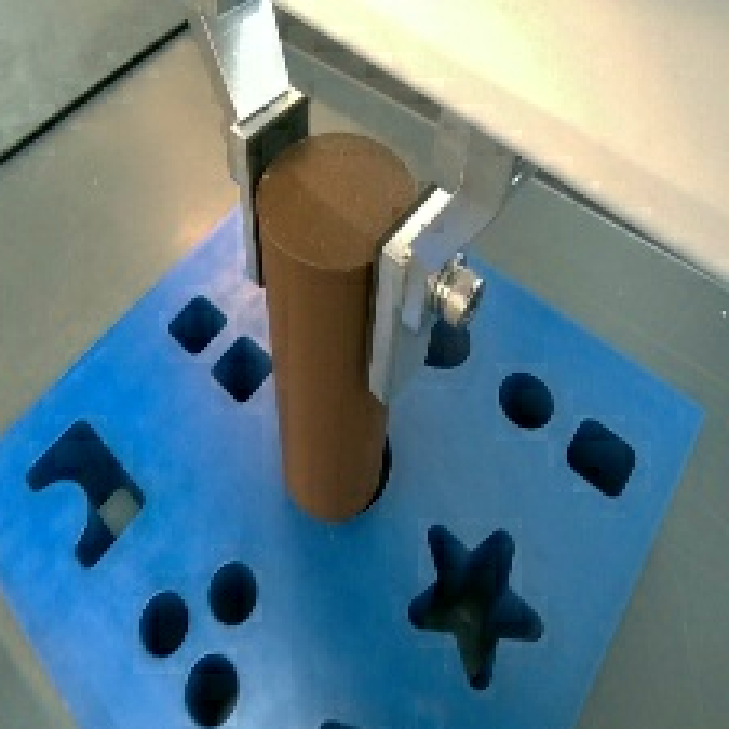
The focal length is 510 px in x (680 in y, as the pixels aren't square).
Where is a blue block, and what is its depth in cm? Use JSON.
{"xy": [367, 633], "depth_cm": 17.8}
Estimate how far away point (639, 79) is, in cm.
6.4
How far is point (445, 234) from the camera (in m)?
0.110
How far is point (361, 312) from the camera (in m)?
0.125
